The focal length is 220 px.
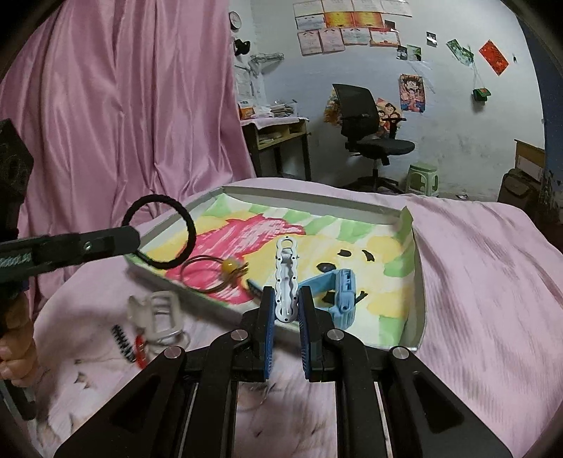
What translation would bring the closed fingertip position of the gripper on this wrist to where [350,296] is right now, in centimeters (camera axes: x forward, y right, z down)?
(3.1, 5.2, 1.0)

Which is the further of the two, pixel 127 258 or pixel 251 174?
pixel 251 174

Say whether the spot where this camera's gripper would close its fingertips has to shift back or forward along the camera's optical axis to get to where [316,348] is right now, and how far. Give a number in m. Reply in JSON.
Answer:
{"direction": "back", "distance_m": 0.056}

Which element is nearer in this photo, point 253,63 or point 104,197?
point 104,197

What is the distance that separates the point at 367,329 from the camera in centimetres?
17.5

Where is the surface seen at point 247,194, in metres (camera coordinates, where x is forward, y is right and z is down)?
(0.409, -0.070, -0.082)

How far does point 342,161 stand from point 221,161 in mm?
1383

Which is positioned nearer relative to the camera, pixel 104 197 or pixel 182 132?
pixel 104 197

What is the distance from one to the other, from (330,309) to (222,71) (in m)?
1.191

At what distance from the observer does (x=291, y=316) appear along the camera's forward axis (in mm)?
116

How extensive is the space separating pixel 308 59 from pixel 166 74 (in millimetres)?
1473

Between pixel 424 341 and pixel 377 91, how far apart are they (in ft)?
6.812

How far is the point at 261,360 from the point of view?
0.226 ft

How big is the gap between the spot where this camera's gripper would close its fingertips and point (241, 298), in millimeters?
99

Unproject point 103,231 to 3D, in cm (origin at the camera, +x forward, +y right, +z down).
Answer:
(10.1, -11.4, -0.4)

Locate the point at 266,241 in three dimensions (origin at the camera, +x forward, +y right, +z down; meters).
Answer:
(0.303, -0.023, 0.005)

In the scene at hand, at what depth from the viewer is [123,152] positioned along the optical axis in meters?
0.489

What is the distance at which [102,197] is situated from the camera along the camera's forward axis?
0.431 meters

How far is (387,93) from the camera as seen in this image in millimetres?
1463

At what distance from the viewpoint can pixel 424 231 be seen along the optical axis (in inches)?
11.24

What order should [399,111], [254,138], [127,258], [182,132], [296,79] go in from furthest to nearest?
1. [296,79]
2. [399,111]
3. [254,138]
4. [182,132]
5. [127,258]

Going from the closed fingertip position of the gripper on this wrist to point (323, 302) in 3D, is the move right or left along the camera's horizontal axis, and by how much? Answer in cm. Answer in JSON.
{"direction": "right", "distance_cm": 3.9}

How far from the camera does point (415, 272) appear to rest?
200 millimetres

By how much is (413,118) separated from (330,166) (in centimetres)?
97.6

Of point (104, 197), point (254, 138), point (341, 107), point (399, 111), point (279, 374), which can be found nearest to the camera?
point (279, 374)

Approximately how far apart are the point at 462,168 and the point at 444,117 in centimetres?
53.1

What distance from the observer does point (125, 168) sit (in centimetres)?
50.3
